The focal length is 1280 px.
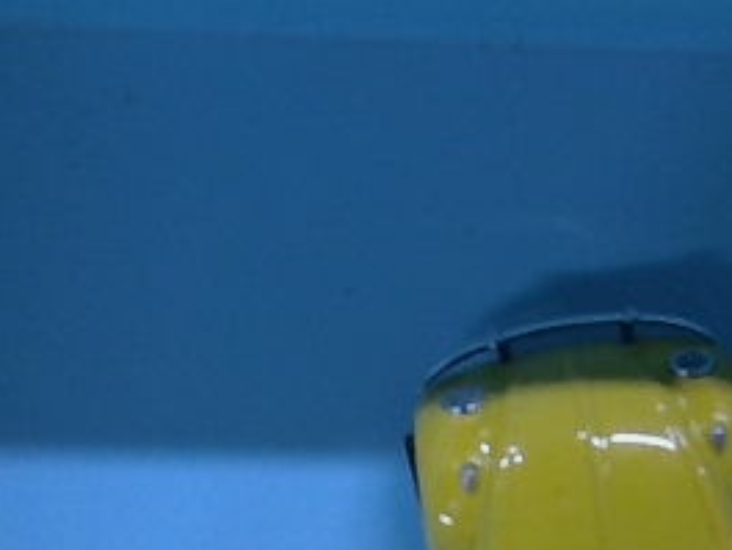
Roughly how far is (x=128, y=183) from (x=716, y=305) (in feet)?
0.285

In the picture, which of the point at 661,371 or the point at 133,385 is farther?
the point at 133,385

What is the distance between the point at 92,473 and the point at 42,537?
1.2 centimetres

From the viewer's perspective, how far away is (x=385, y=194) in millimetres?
187

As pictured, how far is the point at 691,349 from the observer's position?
17.0 centimetres

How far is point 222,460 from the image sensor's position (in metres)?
0.190

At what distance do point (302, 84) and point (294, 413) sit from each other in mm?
47

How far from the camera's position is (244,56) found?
18.7 cm

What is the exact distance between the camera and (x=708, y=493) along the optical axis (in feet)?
0.519

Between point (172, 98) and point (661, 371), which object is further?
point (172, 98)

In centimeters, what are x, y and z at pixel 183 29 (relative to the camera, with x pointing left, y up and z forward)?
(2.5, 3.4, 18.7)

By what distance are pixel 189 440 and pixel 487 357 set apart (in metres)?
0.046

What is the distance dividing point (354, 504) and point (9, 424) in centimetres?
5.1

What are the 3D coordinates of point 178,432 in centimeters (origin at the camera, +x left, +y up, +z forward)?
(2.7, -2.3, 19.0)

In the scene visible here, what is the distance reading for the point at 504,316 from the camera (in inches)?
7.36

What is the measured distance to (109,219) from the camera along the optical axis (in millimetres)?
189

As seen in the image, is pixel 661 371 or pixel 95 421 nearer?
pixel 661 371

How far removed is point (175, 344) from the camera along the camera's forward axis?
190 millimetres

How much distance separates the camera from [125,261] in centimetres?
18.9

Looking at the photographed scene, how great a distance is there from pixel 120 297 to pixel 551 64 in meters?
0.070

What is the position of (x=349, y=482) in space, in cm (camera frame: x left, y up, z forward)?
(0.3, -3.1, 18.9)
